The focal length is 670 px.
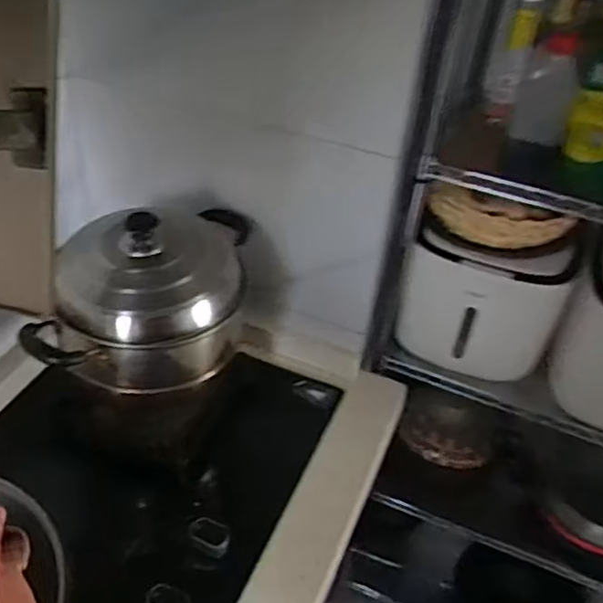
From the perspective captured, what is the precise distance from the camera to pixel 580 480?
1.178 metres

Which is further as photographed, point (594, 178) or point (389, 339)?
point (389, 339)

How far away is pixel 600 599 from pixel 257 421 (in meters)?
0.782

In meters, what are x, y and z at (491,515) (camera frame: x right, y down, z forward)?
(0.395, 0.447, 1.393)

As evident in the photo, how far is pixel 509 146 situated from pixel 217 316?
44.6 centimetres

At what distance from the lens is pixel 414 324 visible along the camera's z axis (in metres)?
1.088

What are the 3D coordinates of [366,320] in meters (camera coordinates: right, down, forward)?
(0.103, 0.031, 1.077)

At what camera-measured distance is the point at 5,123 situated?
34.2cm

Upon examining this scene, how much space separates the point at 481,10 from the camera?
100.5 cm

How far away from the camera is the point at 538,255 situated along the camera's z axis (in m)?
0.962

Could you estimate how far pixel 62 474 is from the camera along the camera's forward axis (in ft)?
2.935

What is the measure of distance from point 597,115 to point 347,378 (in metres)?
0.520

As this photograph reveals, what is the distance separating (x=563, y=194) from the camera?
86.6cm

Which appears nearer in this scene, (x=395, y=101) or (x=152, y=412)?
(x=395, y=101)

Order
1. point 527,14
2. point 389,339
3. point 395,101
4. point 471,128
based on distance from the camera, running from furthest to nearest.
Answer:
point 389,339
point 471,128
point 527,14
point 395,101

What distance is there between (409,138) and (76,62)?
0.490 m

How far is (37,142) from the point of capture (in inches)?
14.45

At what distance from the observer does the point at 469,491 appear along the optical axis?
140.9 centimetres

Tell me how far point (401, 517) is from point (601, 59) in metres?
1.203

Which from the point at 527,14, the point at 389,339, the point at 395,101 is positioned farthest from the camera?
the point at 389,339

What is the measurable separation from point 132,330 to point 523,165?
55.0 cm

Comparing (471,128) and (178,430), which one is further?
(471,128)

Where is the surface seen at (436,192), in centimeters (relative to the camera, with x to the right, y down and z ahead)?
(18.8, -15.2, 95.8)
